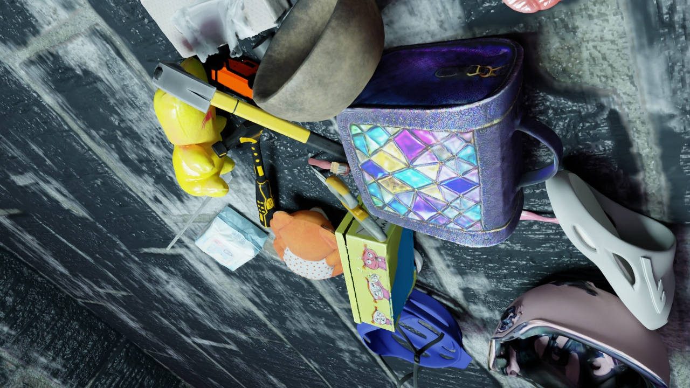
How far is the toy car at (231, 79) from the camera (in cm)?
67.2
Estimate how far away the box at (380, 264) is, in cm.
78.4
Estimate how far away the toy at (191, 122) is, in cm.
73.1
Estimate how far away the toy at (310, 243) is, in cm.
88.6
